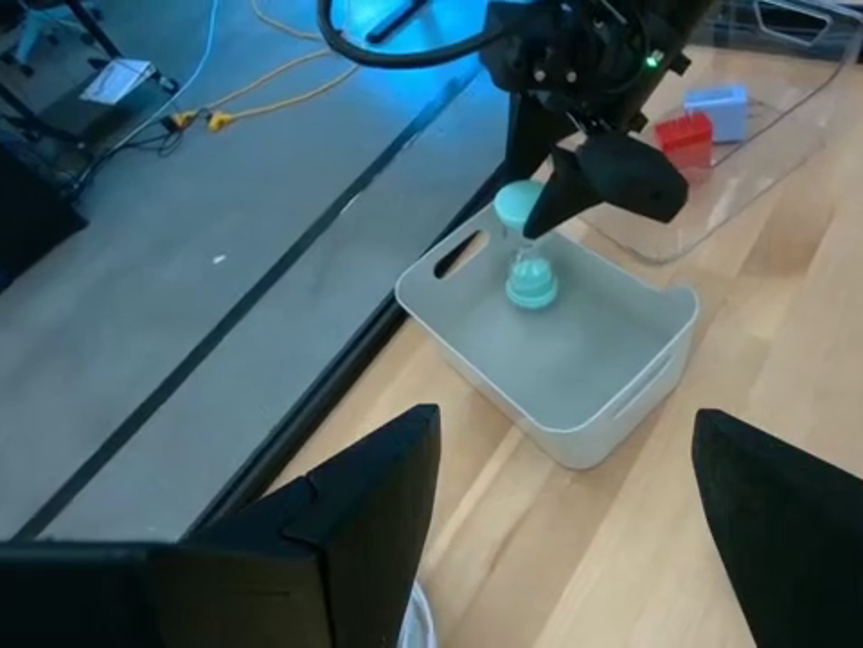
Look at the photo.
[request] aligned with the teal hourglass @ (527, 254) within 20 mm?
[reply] No
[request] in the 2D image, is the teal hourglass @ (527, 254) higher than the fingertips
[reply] Yes.
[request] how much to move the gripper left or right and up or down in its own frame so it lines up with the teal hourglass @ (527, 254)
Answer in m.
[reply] It's 0.002 m right and 0.049 m down in the gripper's frame.
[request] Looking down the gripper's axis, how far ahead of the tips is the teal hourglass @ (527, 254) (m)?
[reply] The teal hourglass @ (527, 254): 0.370 m.
